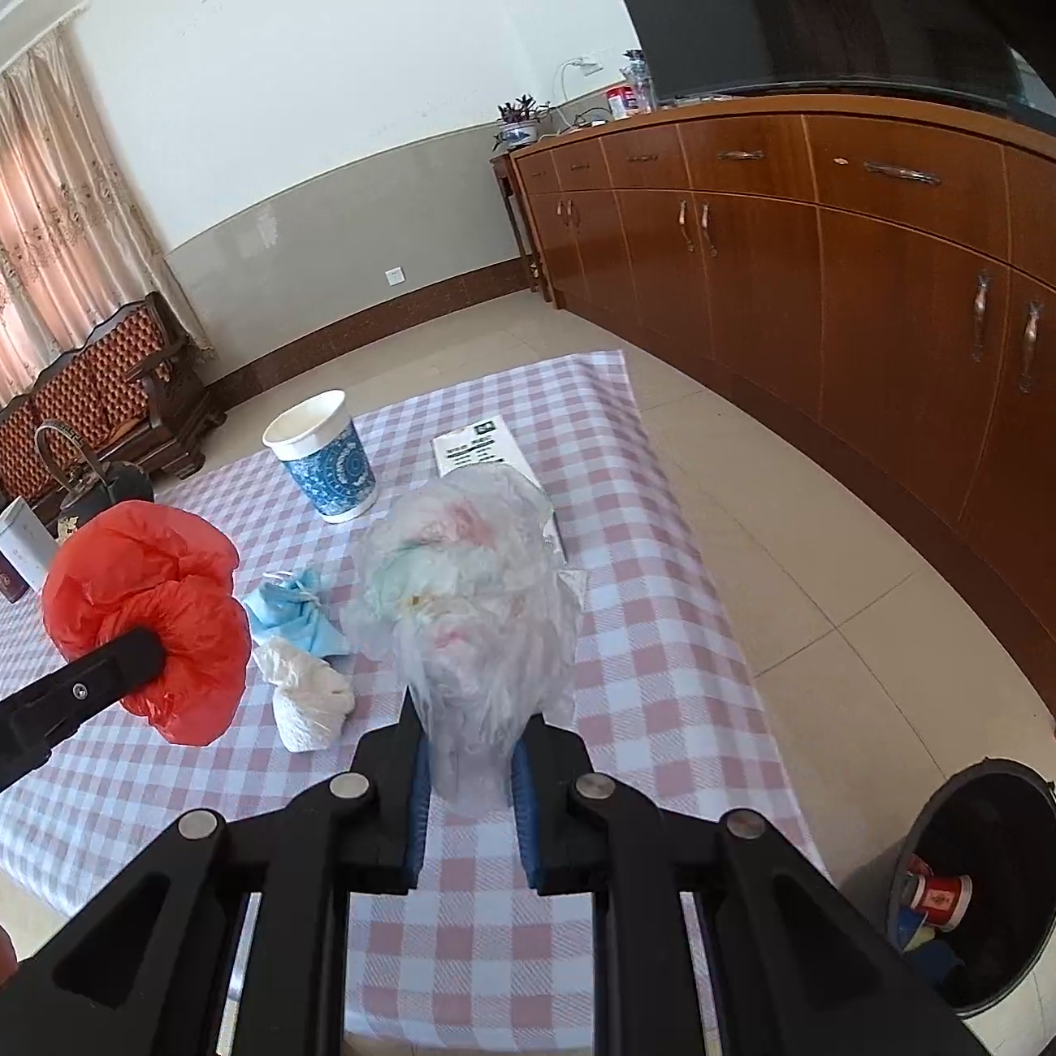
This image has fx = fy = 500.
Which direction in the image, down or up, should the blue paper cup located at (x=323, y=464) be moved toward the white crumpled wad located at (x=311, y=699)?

down

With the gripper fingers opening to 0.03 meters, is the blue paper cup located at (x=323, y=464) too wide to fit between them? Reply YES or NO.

YES

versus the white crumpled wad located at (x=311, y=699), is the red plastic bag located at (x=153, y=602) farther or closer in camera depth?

closer

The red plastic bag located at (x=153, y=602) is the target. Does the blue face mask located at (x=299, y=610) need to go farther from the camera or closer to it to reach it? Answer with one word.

closer

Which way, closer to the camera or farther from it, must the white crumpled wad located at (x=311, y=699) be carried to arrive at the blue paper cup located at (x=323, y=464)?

farther

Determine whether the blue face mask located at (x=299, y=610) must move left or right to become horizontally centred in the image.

right

